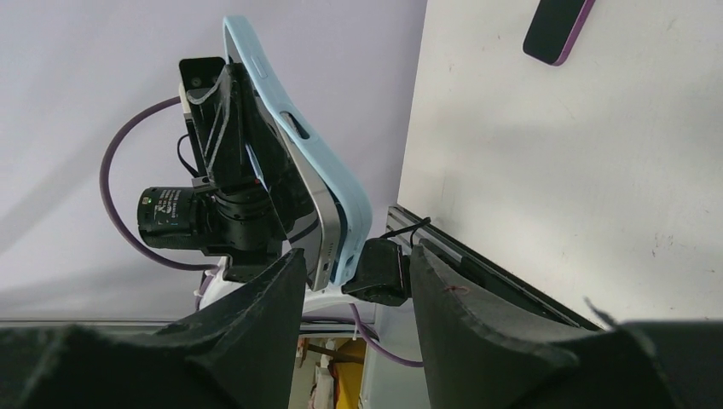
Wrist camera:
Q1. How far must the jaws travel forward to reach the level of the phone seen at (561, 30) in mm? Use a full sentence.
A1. Counting only the direction the gripper points, the phone seen at (561, 30) is ahead of the jaw tips by 274 mm.

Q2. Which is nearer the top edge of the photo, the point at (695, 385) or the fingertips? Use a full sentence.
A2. The fingertips are nearer the top of the photo than the point at (695, 385).

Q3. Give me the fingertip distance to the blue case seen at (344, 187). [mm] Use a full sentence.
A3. Measured from the fingertips, the blue case is 27 mm away.

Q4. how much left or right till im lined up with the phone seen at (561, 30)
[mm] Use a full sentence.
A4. The left/right gap between the gripper fingers and the phone seen at (561, 30) measures 193 mm right.

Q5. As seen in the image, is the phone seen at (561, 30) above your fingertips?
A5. Yes.

